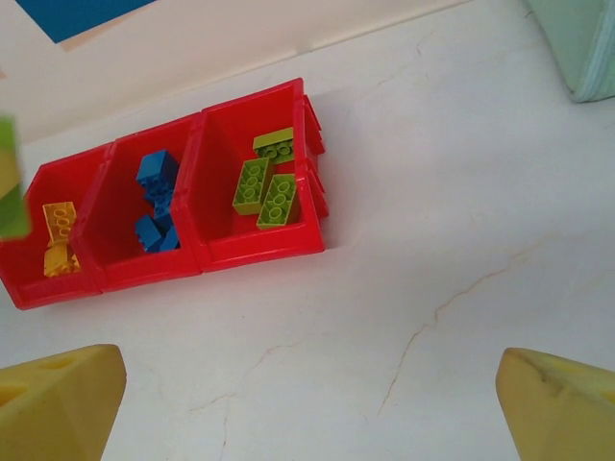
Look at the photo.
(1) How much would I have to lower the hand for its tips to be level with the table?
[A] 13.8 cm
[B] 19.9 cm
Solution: B
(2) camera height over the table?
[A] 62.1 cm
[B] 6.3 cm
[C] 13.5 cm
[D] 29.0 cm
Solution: D
